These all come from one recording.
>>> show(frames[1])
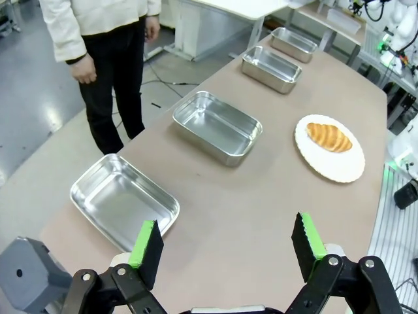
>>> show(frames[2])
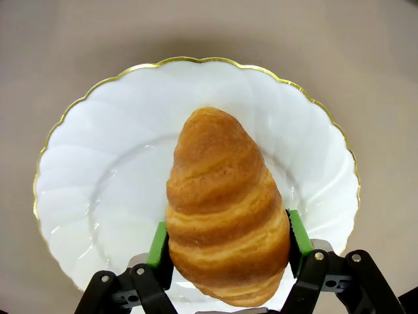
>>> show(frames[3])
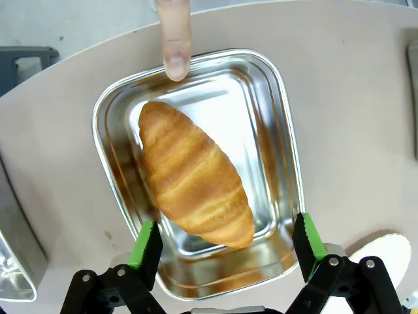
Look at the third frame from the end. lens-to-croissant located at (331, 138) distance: 561 mm
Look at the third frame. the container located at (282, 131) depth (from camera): 160 mm
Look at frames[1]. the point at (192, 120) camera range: 575 mm
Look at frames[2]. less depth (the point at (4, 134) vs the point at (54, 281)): the point at (4, 134)
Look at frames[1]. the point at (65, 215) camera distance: 398 mm
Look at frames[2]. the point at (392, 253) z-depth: 195 mm
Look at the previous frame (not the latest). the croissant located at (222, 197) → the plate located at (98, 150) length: 70 mm
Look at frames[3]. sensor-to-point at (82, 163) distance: 197 mm
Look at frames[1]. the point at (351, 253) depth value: 432 mm
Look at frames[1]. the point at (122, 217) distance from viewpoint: 418 mm
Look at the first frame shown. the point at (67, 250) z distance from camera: 364 mm
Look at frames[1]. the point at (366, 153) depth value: 607 mm
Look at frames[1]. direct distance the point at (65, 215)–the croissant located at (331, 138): 643 mm
